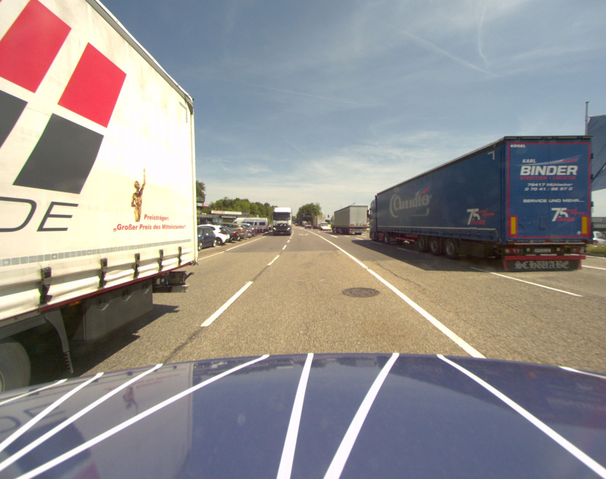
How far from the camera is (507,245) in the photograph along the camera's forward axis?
25.7ft

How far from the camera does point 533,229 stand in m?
6.65

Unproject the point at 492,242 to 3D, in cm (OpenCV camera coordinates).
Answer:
(655, 11, 852)

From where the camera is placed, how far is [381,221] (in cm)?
1964

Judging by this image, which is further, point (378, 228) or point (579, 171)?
point (378, 228)

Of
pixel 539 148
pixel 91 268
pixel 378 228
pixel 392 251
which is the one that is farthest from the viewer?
pixel 378 228

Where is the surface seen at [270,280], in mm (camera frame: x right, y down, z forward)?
(-993, 1245, 7745)

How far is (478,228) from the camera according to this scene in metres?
8.37

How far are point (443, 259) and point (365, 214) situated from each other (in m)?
24.3

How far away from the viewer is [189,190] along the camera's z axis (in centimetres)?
462

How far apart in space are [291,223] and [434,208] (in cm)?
2433

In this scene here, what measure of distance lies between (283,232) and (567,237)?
2911cm

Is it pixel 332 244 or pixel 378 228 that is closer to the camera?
pixel 332 244

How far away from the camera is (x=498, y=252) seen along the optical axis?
763 centimetres

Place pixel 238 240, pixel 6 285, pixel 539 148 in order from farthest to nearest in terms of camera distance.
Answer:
pixel 238 240 > pixel 539 148 > pixel 6 285

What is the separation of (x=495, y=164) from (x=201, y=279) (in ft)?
32.1

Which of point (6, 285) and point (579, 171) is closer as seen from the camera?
point (6, 285)

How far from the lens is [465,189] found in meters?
8.85

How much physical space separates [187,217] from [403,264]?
744cm

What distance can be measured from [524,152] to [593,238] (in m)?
3.01

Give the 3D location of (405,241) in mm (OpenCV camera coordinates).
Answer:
(6637, 101, 16093)

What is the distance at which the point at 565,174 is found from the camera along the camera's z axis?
646 centimetres

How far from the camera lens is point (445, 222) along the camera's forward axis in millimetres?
10330
